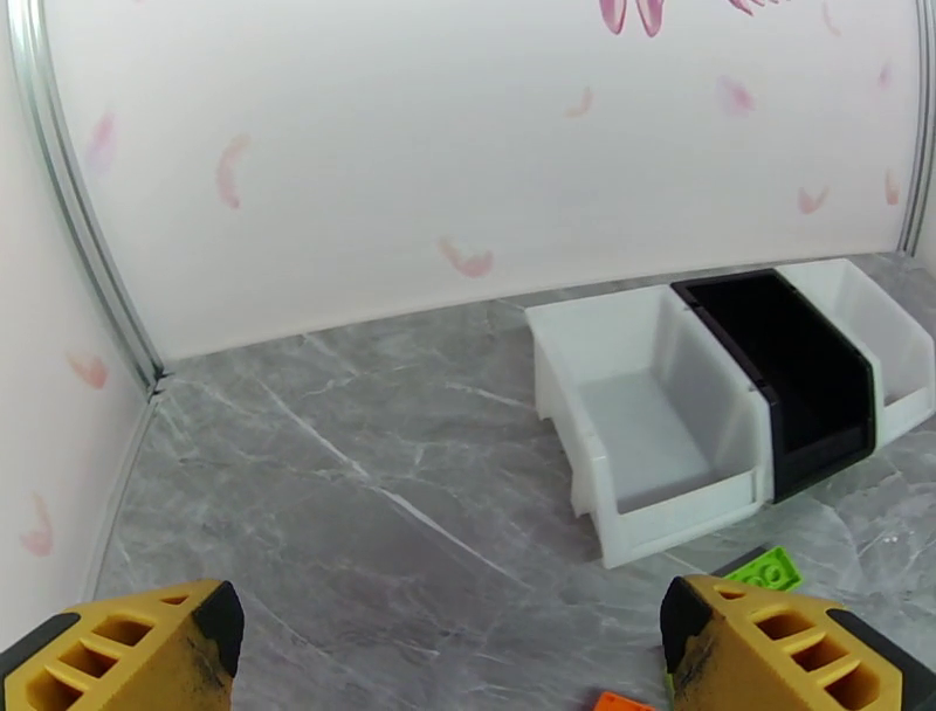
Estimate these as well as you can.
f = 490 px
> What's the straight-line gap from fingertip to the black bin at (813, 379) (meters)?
0.375 meters
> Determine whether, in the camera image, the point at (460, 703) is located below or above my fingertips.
below
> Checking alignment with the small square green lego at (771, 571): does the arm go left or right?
right
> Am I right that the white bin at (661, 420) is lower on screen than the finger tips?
no
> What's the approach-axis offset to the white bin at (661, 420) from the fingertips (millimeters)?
237 millimeters
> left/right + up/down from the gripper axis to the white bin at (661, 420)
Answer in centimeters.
15.8 centimeters right; 11.1 centimeters down
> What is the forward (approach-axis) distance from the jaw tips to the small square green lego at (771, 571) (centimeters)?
9.2 centimeters
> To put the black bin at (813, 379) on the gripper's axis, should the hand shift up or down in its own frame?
down
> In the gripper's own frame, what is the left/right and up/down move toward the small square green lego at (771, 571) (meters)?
0.196 meters right; 0.134 meters down
